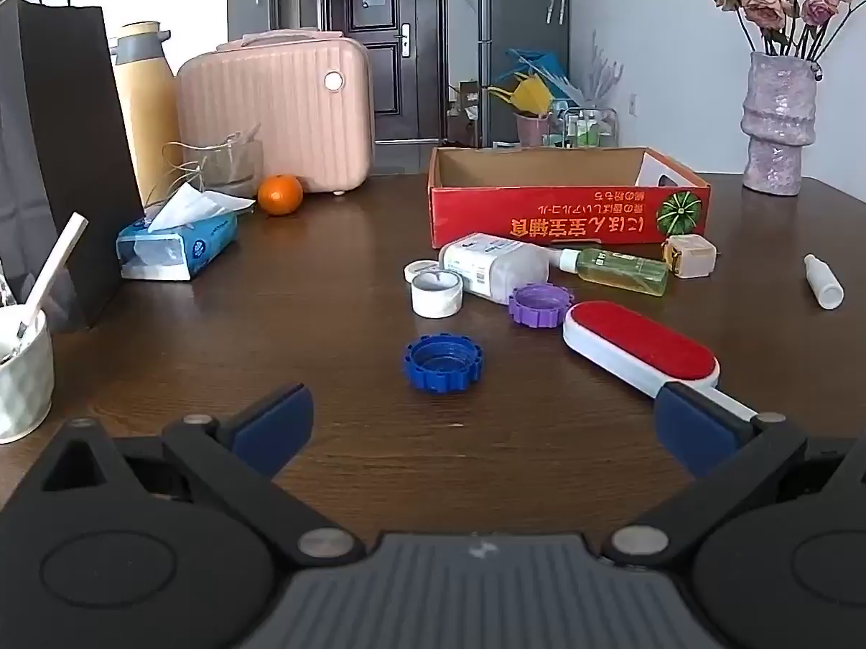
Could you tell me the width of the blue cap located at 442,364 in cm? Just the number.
5.4
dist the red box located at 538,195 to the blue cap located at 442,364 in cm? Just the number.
26.0
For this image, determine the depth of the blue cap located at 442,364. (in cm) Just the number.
38.2
